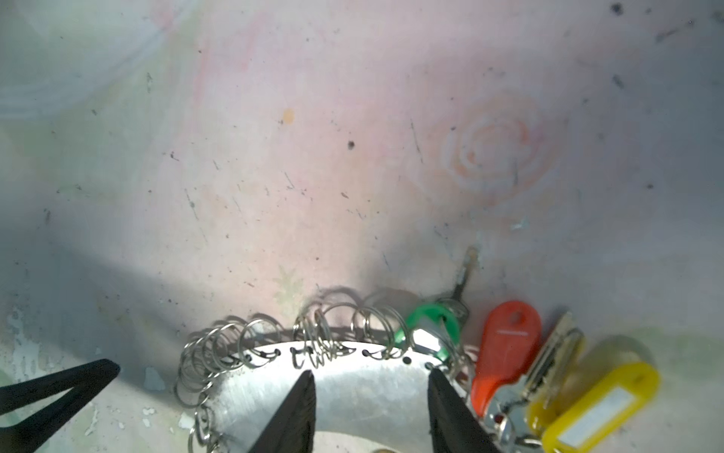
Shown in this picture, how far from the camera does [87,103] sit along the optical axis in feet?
0.486

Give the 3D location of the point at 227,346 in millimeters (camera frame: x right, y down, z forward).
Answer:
(-83, 60, 149)

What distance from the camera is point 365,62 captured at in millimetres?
103

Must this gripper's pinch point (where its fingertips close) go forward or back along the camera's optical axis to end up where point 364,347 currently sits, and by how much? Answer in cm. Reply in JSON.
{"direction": "forward", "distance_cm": 2.9}

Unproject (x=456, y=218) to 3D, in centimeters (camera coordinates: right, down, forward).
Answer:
(3.5, -0.7, 10.3)

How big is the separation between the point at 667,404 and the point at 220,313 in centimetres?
20.2

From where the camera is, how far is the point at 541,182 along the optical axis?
0.093 meters

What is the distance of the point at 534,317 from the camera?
10.0 cm

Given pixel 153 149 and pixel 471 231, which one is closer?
pixel 471 231

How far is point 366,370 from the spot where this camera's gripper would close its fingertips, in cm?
3.3

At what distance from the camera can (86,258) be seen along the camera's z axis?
171 millimetres

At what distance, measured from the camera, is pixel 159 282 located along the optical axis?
0.156 m

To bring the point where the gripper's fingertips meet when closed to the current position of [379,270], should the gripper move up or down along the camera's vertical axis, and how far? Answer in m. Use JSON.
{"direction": "up", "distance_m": 0.036}

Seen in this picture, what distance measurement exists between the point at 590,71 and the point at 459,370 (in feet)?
0.376

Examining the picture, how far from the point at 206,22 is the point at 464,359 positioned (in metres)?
0.185

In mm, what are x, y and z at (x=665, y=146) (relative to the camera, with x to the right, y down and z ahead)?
(95, -27, 82)

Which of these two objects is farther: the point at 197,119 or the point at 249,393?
the point at 249,393

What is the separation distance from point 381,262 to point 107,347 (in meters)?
0.213

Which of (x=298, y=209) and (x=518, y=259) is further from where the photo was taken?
(x=298, y=209)

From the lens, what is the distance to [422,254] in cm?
10.9

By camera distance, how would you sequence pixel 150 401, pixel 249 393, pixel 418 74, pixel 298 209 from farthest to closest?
pixel 150 401
pixel 249 393
pixel 298 209
pixel 418 74

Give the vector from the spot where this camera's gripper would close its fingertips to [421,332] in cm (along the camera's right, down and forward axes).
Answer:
(2.5, -1.0, 2.0)

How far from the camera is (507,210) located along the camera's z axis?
0.319ft

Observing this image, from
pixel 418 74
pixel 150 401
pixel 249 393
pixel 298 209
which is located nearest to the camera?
pixel 418 74

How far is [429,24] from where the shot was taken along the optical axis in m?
0.094

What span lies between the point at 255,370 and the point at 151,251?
0.092 metres

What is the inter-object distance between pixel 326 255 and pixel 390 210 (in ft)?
0.122
